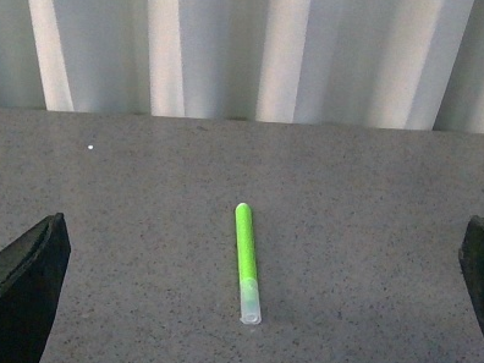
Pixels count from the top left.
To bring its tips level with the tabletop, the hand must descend 26 cm.
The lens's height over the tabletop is 33 cm.
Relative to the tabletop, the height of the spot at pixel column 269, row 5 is 16 cm.
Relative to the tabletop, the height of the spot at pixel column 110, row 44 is 9 cm.
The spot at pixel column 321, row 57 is 10 cm above the tabletop.
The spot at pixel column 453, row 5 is 18 cm above the tabletop.
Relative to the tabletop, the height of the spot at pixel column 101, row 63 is 6 cm.
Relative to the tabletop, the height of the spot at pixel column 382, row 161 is 0 cm.
